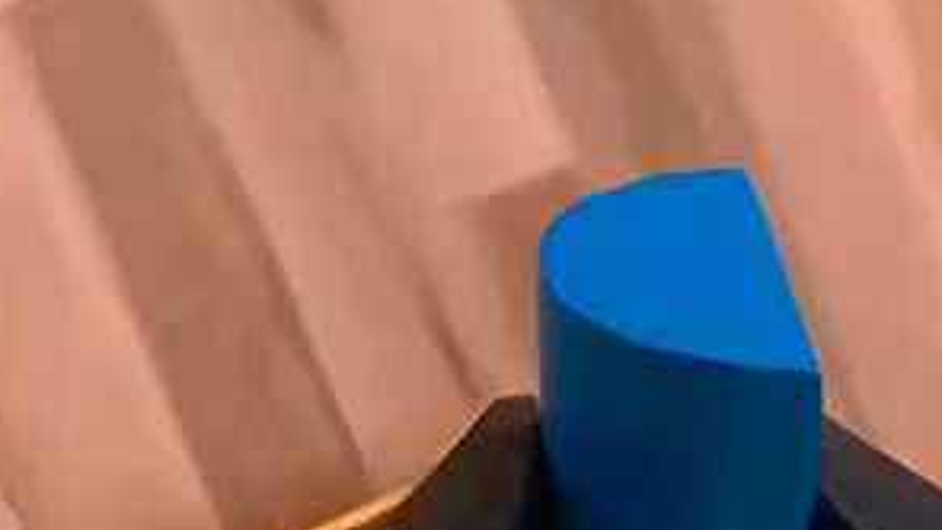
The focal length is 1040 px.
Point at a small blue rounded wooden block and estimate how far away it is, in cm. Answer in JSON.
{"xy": [678, 359], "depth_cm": 7.9}
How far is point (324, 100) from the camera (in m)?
0.294
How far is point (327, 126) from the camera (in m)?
0.294
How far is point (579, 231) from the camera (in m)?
0.100
